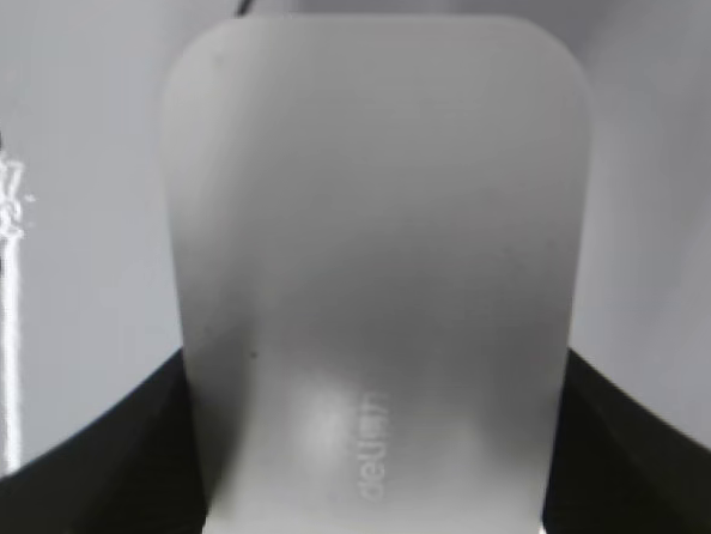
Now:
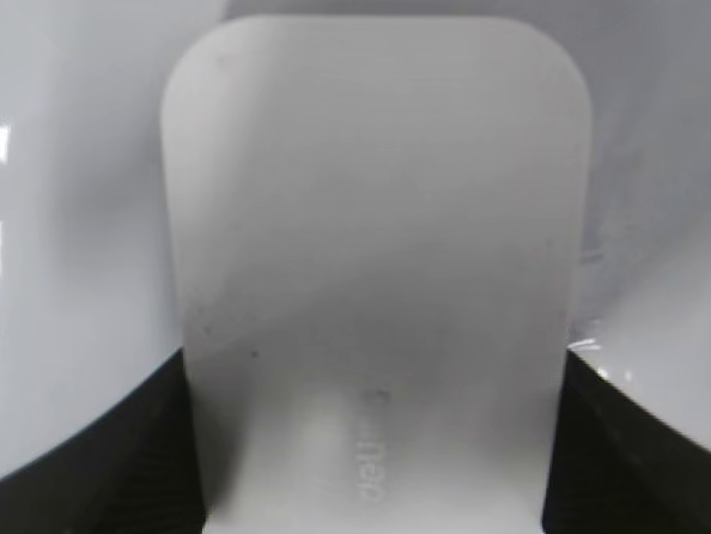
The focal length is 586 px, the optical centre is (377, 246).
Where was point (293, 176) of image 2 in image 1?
out of view
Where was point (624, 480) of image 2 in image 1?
on the gripper
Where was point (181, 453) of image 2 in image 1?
on the gripper
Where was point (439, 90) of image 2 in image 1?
out of view
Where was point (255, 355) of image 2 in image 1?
moved
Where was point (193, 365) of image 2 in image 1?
on the gripper
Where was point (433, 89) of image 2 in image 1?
out of view
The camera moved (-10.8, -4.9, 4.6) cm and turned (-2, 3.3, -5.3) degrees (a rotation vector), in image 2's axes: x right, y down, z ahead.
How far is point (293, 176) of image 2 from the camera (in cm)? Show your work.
Same point in image 1: out of view, so can't triangulate
Estimated depth: about 8.6 cm
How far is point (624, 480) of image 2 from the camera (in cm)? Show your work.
Same point in image 1: it moves with the camera, so can't triangulate
Estimated depth: about 7.1 cm
